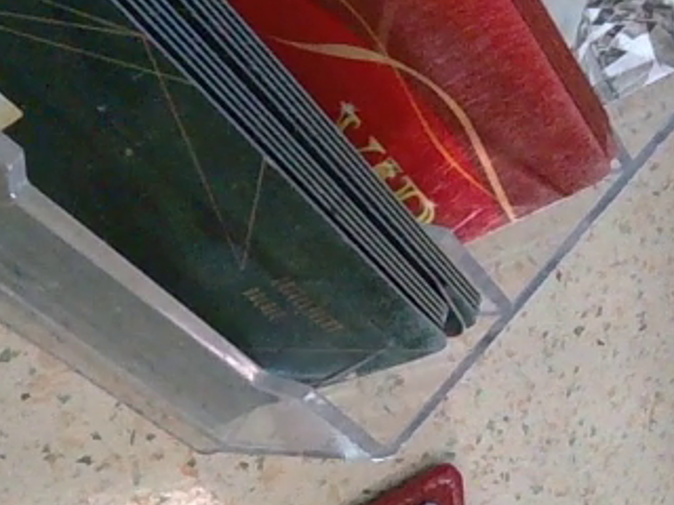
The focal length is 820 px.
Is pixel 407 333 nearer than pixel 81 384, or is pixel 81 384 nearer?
pixel 407 333

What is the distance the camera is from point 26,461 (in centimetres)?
14.9

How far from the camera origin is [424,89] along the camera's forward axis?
12.6 centimetres

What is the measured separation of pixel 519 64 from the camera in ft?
0.40

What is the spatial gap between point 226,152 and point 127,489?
8.6cm

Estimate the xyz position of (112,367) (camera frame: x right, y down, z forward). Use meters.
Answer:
(-0.042, 0.022, 0.154)

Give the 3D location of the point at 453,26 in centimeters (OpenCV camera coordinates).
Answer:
(1.7, -3.2, 11.8)

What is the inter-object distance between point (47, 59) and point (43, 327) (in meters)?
0.06

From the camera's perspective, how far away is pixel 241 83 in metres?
0.10

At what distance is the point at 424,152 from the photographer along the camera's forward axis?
5.28 inches

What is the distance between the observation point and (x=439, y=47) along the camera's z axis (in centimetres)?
12.1

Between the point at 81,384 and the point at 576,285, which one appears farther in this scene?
the point at 576,285

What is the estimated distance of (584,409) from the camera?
0.25 m

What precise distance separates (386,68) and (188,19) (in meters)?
0.04

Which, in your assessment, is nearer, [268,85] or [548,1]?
[268,85]

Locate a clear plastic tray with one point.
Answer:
[287, 405]

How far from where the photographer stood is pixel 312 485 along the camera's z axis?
0.19 m
